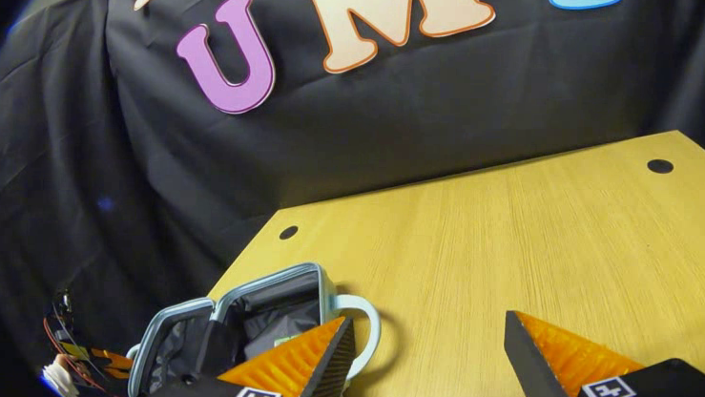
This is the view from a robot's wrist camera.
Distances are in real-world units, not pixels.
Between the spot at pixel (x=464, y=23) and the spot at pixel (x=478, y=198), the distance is 0.41 metres.
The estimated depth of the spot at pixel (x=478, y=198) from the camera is 0.56 metres.
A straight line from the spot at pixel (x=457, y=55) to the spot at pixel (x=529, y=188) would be 0.34 metres long.
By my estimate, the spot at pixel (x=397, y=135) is 0.65 metres from the camera.
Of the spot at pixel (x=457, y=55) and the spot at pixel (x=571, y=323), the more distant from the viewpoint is the spot at pixel (x=457, y=55).
